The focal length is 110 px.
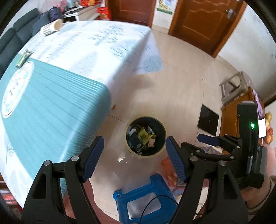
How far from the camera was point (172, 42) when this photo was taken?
1273mm

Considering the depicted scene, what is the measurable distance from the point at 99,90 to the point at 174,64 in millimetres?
1168

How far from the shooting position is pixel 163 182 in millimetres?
604

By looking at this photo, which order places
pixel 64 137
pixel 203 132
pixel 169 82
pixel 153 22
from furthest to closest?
pixel 153 22 → pixel 169 82 → pixel 203 132 → pixel 64 137

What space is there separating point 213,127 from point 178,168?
1121 millimetres

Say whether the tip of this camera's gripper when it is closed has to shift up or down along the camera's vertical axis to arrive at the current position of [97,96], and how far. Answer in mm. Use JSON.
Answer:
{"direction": "up", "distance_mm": 54}

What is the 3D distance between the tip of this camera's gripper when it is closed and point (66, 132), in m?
0.107

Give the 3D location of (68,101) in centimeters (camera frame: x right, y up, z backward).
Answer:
(-11.4, 1.2, -15.5)

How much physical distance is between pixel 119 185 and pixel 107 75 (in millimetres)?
809

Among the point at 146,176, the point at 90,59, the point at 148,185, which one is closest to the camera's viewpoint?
the point at 90,59

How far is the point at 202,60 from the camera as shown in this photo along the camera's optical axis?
47.77 inches

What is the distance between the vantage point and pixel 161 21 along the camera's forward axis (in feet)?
3.812

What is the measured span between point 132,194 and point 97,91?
2.225ft

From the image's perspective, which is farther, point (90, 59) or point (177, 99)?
point (177, 99)

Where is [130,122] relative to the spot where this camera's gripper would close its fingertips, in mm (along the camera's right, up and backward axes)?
(-26, -42, -453)

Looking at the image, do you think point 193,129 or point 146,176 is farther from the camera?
point 193,129

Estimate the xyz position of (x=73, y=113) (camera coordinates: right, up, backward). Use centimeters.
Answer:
(-9.9, -0.8, -14.9)

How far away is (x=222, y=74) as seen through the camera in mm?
1166

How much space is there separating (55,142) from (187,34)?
6.571 feet

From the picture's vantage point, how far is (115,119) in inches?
32.89

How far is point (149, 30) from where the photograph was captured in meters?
0.252

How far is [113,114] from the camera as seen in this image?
0.847 metres

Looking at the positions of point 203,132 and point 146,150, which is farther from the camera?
point 203,132

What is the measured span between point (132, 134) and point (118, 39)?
22.72 inches

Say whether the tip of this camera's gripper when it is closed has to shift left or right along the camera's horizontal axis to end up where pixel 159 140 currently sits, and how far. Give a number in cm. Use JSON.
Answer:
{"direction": "right", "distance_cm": 15.6}

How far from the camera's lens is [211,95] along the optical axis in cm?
100.4

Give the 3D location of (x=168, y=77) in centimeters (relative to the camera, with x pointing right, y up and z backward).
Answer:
(34.1, 32.7, -102.7)
